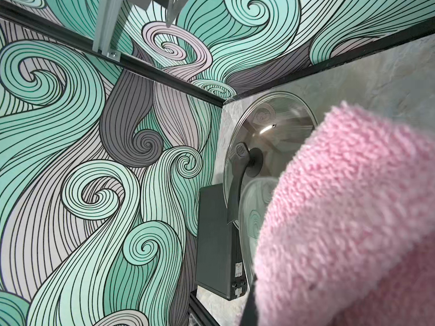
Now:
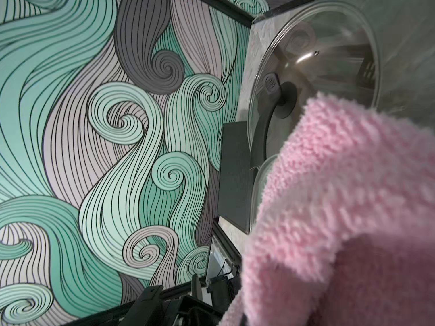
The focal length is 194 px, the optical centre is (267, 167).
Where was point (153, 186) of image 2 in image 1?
[124, 262]
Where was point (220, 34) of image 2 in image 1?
[196, 113]
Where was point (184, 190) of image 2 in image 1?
[158, 262]
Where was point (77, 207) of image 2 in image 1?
[28, 300]
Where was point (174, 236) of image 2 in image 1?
[144, 322]
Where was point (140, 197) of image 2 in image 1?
[107, 277]
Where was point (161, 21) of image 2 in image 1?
[145, 107]
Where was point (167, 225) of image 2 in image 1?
[136, 308]
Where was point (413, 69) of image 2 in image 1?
hidden
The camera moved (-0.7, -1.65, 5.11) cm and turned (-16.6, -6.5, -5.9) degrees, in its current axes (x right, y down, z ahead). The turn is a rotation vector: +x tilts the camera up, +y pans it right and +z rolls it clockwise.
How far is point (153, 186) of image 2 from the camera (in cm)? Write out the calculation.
In image 1: (124, 262)
Lens distortion: small, but non-square pixels can throw off triangulation
Depth by eye: about 65.7 cm
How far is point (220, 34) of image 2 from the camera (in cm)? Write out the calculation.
In image 1: (196, 113)
Lens distortion: small, but non-square pixels can throw off triangulation
Depth by eye: about 67.2 cm
